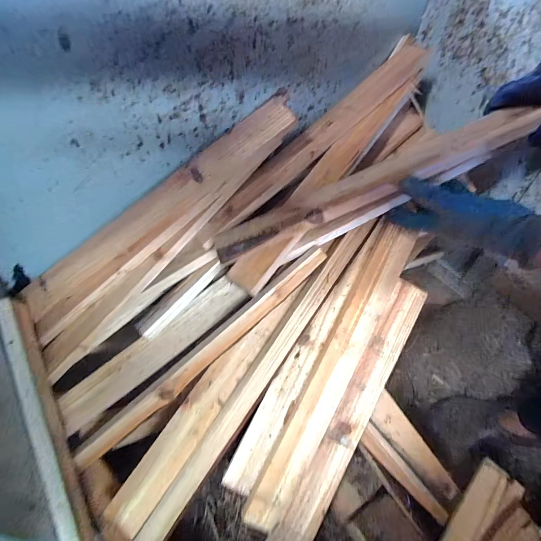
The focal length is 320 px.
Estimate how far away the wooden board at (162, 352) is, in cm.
46.7
